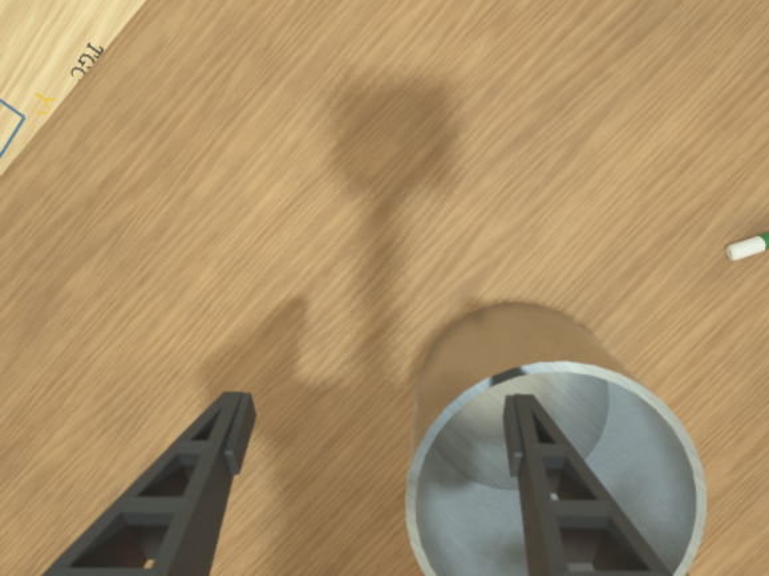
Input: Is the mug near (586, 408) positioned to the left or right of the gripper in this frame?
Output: right
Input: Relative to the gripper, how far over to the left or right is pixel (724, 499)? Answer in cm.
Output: 15.1 cm right
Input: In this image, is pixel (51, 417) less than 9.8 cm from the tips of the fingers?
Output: nope
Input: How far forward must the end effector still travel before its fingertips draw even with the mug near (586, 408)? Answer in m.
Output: approximately 0.075 m
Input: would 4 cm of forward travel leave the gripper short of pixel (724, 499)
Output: yep
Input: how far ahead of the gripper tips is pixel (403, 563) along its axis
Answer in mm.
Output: approximately 40 mm
